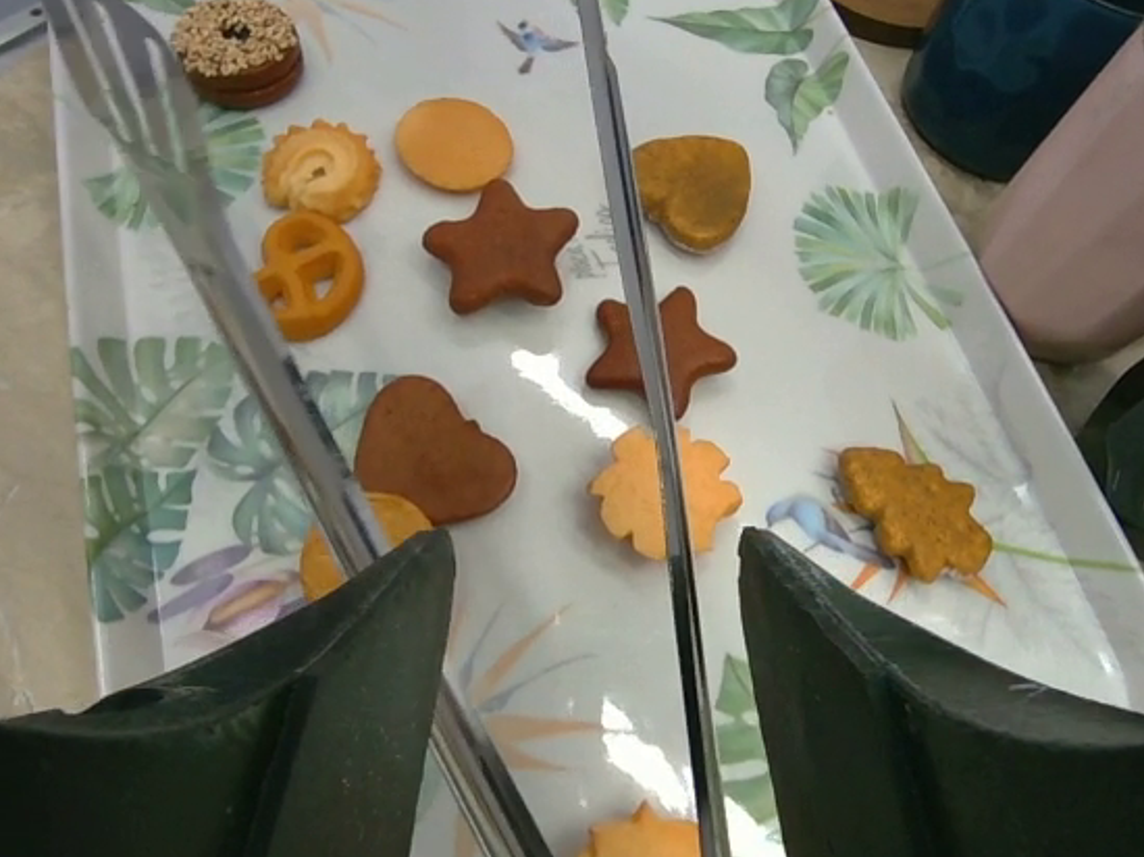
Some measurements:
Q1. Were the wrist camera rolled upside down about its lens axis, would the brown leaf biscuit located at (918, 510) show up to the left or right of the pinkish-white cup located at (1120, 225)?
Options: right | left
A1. right

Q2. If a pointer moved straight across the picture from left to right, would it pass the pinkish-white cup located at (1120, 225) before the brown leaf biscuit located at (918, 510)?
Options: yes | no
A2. no

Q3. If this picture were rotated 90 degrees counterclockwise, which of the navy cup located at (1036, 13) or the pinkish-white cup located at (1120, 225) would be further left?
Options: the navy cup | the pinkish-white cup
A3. the navy cup

